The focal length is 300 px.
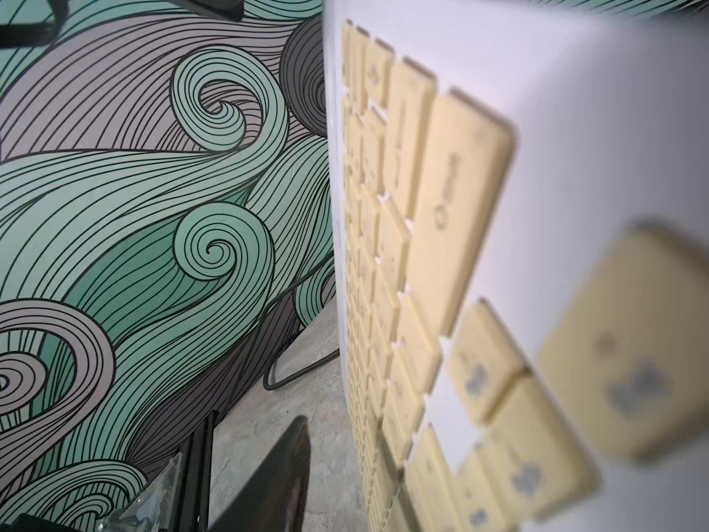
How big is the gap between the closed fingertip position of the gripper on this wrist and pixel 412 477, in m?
0.015

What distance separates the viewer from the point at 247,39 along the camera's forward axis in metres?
0.493

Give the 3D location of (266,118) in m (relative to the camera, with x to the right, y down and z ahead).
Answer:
(-0.147, -0.233, 0.519)

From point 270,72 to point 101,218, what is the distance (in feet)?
1.070

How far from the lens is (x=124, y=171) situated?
448mm

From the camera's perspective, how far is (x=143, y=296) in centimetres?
47.5

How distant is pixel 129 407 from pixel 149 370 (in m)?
0.055

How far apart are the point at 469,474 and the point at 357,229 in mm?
74

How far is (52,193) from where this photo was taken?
16.56 inches

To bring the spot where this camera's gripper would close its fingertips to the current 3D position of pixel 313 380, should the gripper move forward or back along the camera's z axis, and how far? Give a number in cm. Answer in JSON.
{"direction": "forward", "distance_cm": 29.4}

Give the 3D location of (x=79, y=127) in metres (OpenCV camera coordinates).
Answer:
(-0.357, -0.169, 0.424)

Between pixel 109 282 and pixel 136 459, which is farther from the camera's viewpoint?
pixel 136 459

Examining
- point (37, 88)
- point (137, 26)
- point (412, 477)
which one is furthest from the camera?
point (137, 26)

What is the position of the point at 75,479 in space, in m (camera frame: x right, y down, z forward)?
(-0.394, 0.283, 0.467)

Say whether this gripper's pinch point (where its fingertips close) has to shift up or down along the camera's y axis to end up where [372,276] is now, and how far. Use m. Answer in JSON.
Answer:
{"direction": "up", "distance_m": 0.047}

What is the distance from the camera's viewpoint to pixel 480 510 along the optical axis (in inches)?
2.26

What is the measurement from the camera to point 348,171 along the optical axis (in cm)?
10.8

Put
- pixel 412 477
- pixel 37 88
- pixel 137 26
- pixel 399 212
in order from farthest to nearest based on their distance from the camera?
1. pixel 137 26
2. pixel 37 88
3. pixel 412 477
4. pixel 399 212

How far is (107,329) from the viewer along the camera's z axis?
1.514 feet

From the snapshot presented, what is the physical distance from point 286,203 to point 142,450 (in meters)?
0.428

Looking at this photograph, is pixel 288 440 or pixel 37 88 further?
pixel 37 88

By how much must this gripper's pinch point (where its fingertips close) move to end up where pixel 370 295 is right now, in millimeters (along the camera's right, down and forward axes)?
(-3, -40, 6)

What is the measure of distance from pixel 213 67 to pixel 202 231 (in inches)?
9.29

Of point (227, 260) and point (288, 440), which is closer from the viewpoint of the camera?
point (288, 440)

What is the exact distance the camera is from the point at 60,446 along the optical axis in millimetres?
457

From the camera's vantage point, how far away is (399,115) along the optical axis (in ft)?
0.200

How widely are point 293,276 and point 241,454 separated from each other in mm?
268
